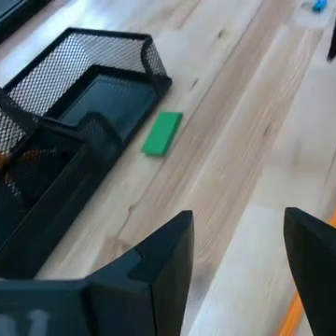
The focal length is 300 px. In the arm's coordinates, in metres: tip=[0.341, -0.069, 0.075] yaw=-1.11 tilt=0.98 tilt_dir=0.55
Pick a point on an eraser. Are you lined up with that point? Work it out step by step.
Eraser: at (162, 132)
Going straight down, the gripper lands at: (251, 287)
Error right in the image ~ -0.064 m
Error up in the image ~ 0.125 m
Image right, in the arm's axes = (cos(yaw), sin(yaw)) = (cos(-1.11), sin(-1.11)) = (0.445, -0.896)
Image up, in the arm's axes = (-sin(yaw), cos(yaw)) = (0.896, 0.445)
Move = error right * image right + error up * image up = -0.064 * (0.445, -0.896) + 0.125 * (0.896, 0.445) = (0.084, 0.113) m
Goal = tip + move = (0.341, -0.069) + (0.084, 0.113) = (0.425, 0.044) m
Distance to move = sqrt(0.084**2 + 0.113**2) = 0.141 m
Lined up (within 0.02 m)? 0.141 >= 0.02, so no
